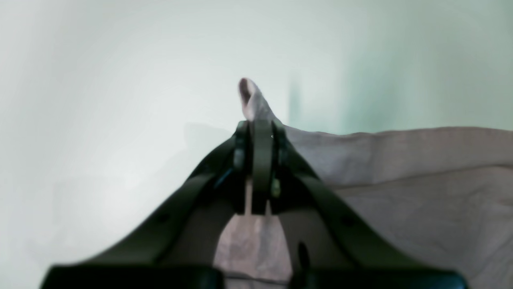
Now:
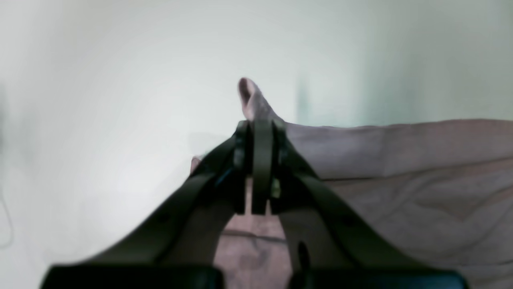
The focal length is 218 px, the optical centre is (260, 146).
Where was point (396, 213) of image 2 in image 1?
hidden
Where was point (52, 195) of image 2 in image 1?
[32, 221]
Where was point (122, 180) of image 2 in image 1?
[112, 208]
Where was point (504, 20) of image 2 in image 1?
[508, 63]
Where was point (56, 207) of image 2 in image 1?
[36, 235]
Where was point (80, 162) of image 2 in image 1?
[65, 186]
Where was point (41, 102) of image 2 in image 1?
[25, 117]
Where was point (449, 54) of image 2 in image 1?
[454, 93]
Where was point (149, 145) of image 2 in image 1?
[143, 171]
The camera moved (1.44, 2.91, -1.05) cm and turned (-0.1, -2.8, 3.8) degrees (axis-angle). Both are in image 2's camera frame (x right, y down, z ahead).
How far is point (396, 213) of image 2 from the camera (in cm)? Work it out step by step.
Match in image 1: hidden, so can't triangulate
Estimated depth: about 21.1 cm
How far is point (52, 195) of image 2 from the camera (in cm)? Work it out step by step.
Match in image 1: (32, 221)
Lens distortion: too large to triangulate
Estimated depth: about 19.7 cm
